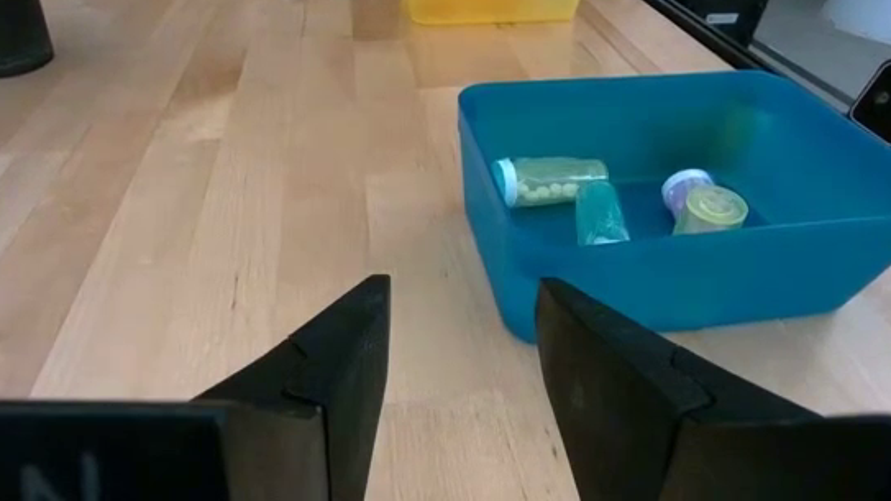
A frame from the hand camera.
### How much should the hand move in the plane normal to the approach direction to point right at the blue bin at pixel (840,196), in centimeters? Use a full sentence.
To center the blue bin at pixel (840,196) on the tool axis, the gripper moves 19.3 centimeters right and 2.4 centimeters down.

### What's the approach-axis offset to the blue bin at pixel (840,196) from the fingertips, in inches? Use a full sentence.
Measured along the approach axis, the fingertips are short of the blue bin at pixel (840,196) by 5.6 inches.

